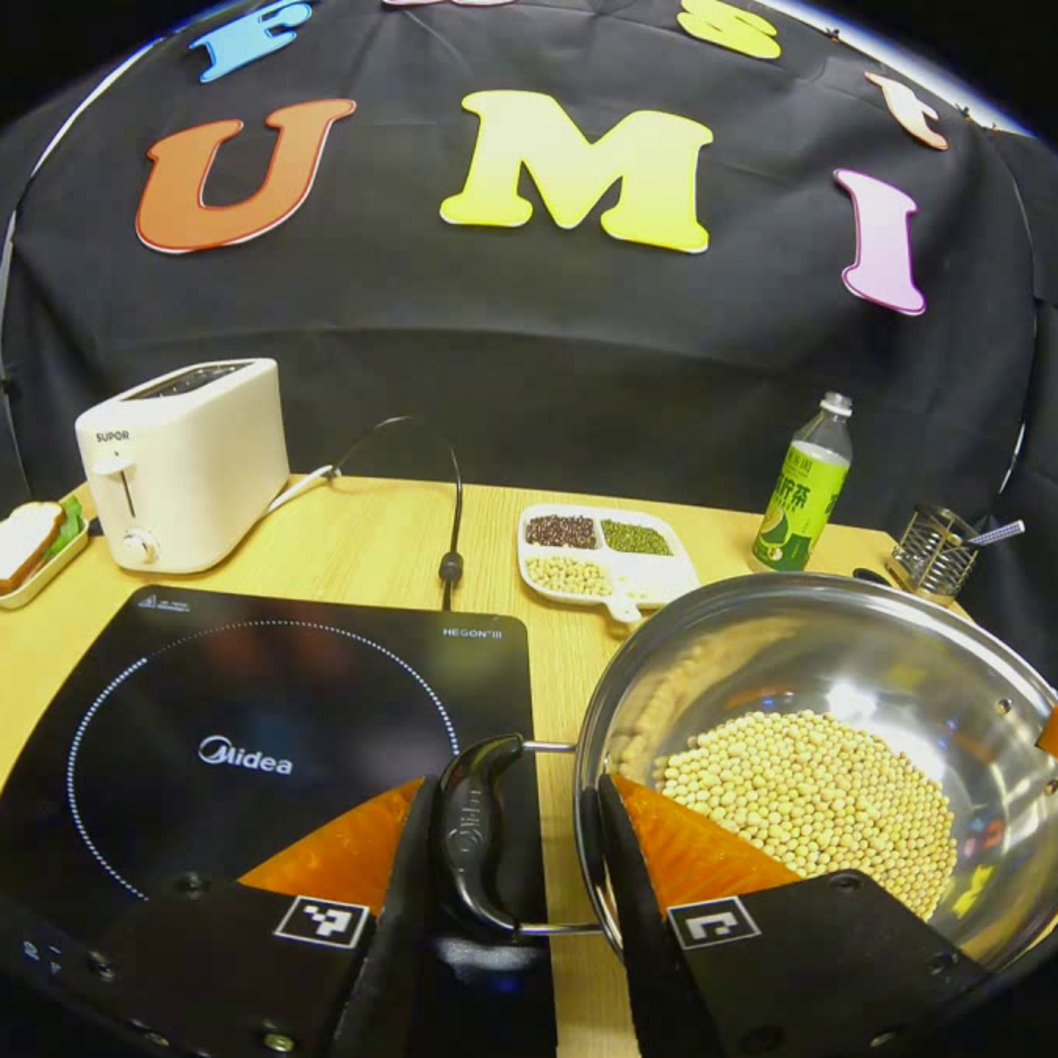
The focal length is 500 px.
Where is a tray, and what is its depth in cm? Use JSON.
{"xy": [651, 576], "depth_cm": 38.0}
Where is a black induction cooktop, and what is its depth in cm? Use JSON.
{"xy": [248, 709], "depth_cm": 20.5}
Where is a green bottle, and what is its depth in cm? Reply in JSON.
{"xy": [819, 451], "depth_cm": 33.5}
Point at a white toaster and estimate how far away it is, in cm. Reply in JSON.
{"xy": [185, 435], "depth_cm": 28.0}
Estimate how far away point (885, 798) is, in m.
0.160
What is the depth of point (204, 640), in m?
0.239
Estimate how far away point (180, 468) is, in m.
0.287
